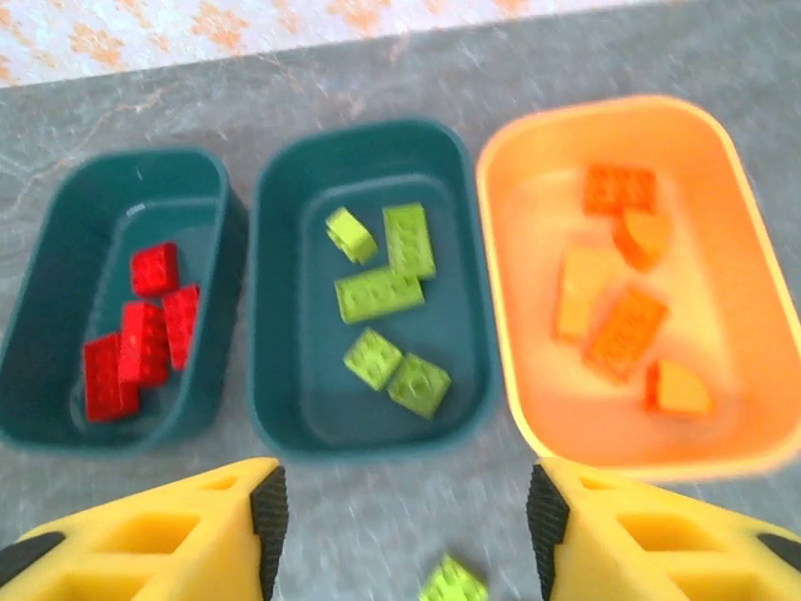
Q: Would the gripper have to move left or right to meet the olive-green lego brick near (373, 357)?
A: Going by the photo, left.
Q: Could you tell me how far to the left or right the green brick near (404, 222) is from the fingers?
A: Roughly 0.1cm left.
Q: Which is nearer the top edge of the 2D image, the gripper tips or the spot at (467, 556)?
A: The gripper tips are closer to the top edge than the spot at (467, 556).
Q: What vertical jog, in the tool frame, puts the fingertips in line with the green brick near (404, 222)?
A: The up/down offset of the green brick near (404, 222) from the tool axis, in the gripper frame, is 4.6cm down.
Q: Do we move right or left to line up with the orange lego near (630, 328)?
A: For the orange lego near (630, 328), it's right.
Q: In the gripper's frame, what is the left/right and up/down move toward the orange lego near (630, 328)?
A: The in-plane displacement from the gripper axis to the orange lego near (630, 328) amounts to 15.2cm right and 9.2cm down.
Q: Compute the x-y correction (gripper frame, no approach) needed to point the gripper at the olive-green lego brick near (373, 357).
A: It's 2.4cm left and 12.3cm down in the gripper's frame.
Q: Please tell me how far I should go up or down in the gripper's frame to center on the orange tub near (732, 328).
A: The up/down move of the end effector in its own frame that lines it up with the orange tub near (732, 328) is 8.6cm down.
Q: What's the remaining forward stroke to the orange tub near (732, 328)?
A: 20.8cm from the fingertips.
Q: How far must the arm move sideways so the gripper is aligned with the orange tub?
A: Just about 21.4cm right.
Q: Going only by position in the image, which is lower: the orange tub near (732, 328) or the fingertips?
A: In the image, the fingertips appear lower than the orange tub near (732, 328).
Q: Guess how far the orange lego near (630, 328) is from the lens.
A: It's about 33.1cm away.
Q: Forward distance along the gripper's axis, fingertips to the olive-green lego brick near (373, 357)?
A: Looks like 23.2cm.
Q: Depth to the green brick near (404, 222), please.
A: Maybe 39.2cm.
